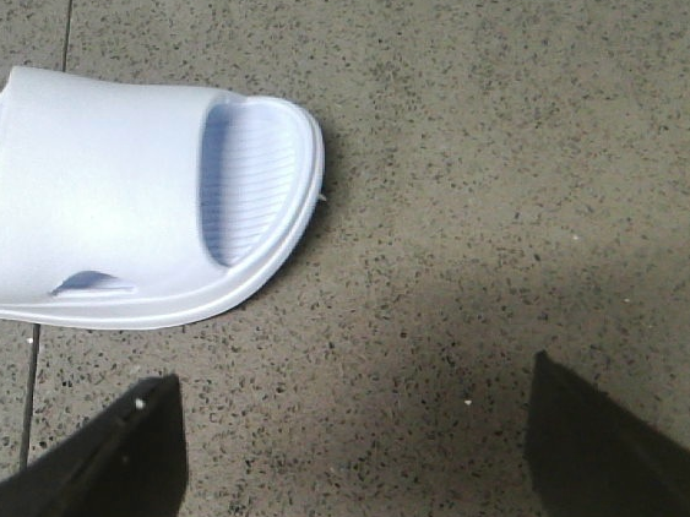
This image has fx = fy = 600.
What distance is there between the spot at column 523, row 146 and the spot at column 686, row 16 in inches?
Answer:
4.4 inches
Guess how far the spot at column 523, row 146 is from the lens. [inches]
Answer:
11.1 inches
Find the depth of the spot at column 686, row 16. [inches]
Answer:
11.9 inches
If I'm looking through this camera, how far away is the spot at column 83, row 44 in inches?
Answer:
12.3 inches
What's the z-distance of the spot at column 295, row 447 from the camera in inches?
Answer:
9.4 inches
